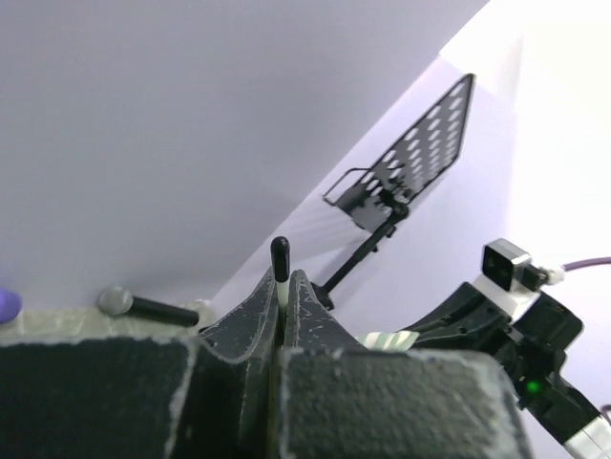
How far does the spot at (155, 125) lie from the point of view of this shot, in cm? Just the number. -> 50.6
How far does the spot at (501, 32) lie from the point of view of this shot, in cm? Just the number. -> 89.8
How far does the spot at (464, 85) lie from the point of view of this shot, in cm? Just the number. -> 53.7
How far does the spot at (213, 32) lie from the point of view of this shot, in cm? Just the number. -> 47.0
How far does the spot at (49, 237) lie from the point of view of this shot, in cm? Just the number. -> 51.3
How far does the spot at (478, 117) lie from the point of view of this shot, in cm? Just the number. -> 88.9
